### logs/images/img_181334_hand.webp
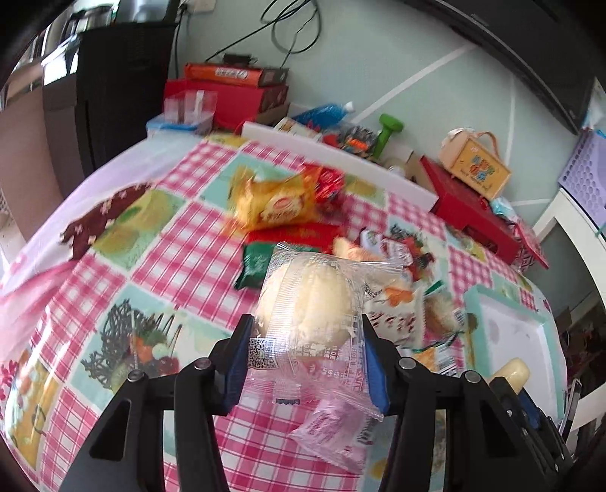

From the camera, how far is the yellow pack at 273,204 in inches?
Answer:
8.5
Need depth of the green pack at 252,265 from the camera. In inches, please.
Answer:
7.6
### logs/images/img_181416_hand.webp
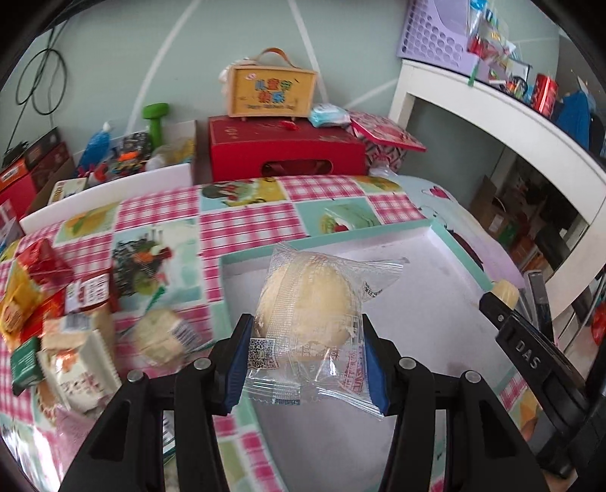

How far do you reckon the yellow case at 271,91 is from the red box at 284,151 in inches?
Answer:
7.6
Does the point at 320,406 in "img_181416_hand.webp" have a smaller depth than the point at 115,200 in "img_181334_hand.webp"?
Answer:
Yes
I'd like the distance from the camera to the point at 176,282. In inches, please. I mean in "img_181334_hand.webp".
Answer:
7.5
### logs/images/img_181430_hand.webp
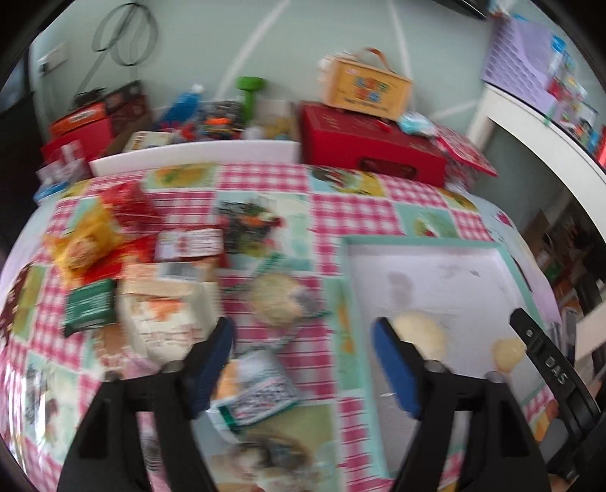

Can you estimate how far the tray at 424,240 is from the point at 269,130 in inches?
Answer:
16.4
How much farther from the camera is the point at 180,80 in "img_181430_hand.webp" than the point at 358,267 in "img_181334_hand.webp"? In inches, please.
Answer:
12.0
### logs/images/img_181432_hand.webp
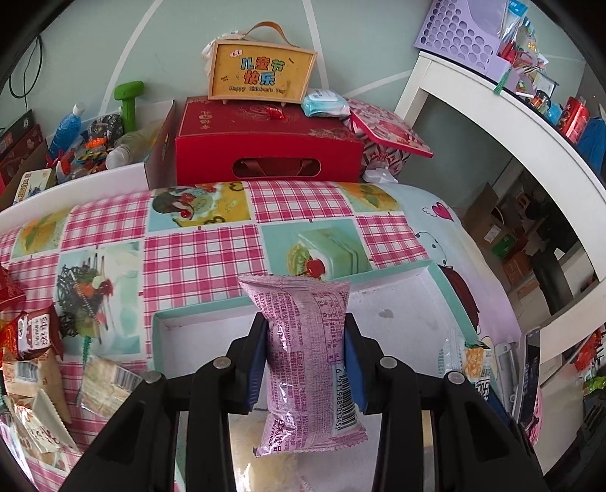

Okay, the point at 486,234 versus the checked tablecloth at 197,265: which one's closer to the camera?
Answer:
checked tablecloth at 197,265
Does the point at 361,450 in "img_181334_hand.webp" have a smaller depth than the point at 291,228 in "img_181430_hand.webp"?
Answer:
Yes
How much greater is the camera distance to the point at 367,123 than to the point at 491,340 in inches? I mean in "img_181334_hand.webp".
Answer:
13.9
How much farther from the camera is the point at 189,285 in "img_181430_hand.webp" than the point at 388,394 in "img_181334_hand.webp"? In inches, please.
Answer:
4.5
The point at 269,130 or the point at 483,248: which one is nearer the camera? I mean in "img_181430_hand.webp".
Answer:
point at 483,248
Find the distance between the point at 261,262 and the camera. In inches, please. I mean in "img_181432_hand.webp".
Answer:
9.0
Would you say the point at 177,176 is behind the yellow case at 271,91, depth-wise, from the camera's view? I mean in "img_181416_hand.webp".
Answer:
No
